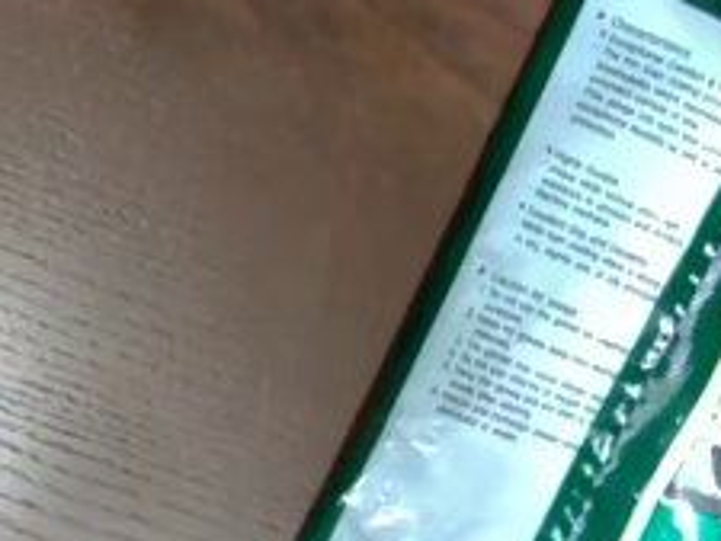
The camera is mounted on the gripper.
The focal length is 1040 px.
[request] What's the spatial distance between pixel (302, 235) and pixel (645, 254) (centimetres)? Number only.
[reply] 8.5
[request] What is the true 3D distance from pixel (373, 113) to pixel (72, 232) (centimetres)? Number only.
[reply] 7.9
[request] Distance of pixel (533, 1) from the lens (centimetres)? Number only.
[reply] 25.8
[request] Tell me the distance from the viewpoint to pixel (72, 232). Give it in centimetres. Number only.
[reply] 24.9
